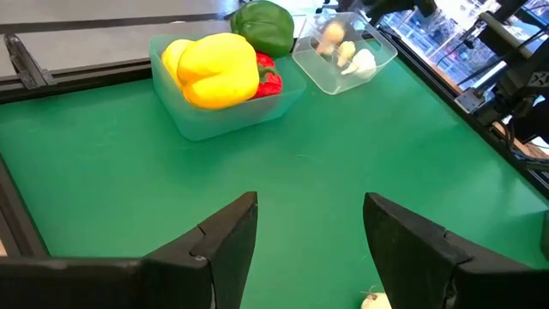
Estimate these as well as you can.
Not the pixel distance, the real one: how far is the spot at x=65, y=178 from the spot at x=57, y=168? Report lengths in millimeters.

Just about 14 mm.

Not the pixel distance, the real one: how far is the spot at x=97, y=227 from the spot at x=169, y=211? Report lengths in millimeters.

Just about 66 mm.

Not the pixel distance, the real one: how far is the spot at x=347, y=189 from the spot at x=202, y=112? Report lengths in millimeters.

Just about 239 mm.

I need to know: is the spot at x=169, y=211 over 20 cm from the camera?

Yes

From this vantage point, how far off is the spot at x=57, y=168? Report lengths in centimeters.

Close to 27.3 cm.

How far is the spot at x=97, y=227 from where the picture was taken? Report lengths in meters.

About 0.259 m.

